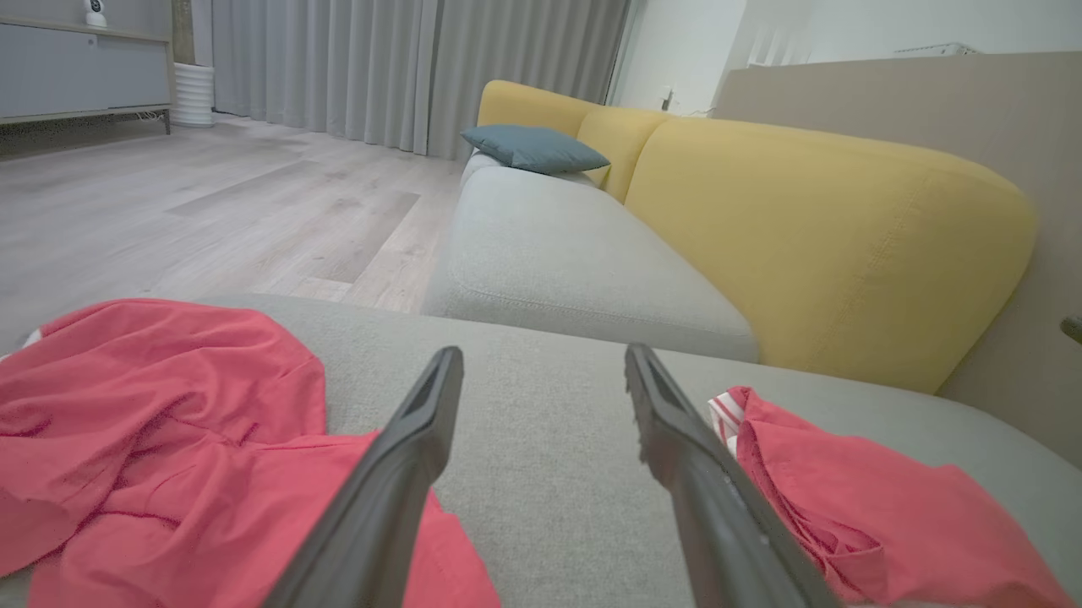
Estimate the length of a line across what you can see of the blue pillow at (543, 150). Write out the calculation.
Physical span ≈ 64.5 cm
Edges: (461, 134), (609, 163)
Span in pixels = √((609 − 461)² + (163 − 134)²) = 151 px
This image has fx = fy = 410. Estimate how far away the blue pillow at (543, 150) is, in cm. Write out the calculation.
Depth = focal length × physical span ÷ span in pixels = 410 × 64.5 ÷ 151 = 175.1 cm
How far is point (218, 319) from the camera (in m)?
0.255
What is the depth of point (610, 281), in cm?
68.4
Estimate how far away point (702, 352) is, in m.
0.662
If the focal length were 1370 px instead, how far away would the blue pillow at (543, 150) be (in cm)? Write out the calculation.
Depth = focal length × physical span ÷ span in pixels = 1370 × 64.5 ÷ 151 = 585.2 cm
